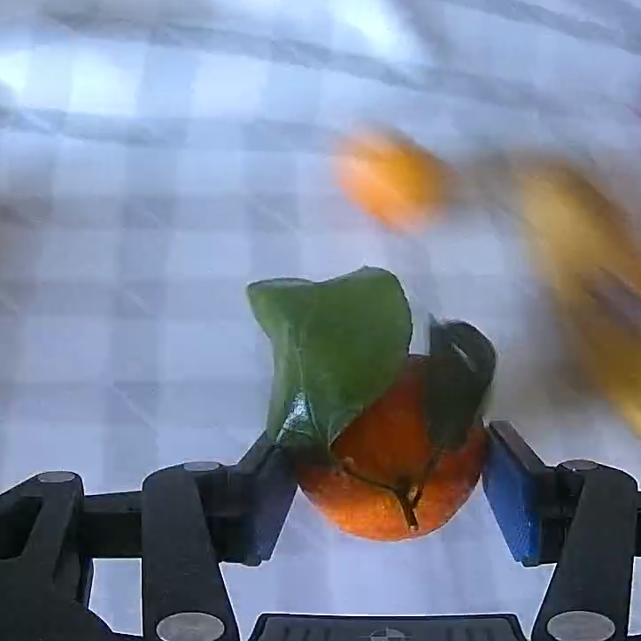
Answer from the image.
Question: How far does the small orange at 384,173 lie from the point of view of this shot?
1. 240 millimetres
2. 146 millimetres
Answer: 1

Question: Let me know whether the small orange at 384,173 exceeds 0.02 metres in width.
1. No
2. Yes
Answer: 2

